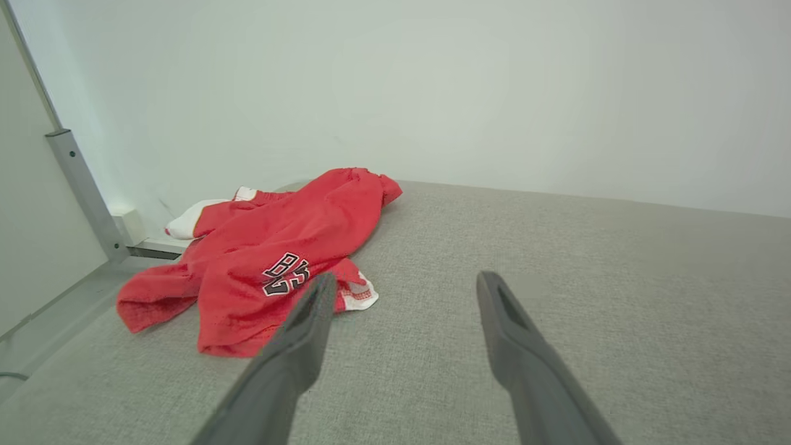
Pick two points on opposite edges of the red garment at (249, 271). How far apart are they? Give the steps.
Physical span ≈ 23.0 cm
Opposite edges: (128, 327), (380, 212)
Span in the image = √((380 - 128)² + (327 - 212)²) = 277 px
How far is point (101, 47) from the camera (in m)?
0.659
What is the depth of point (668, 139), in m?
0.543
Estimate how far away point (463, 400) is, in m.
0.206
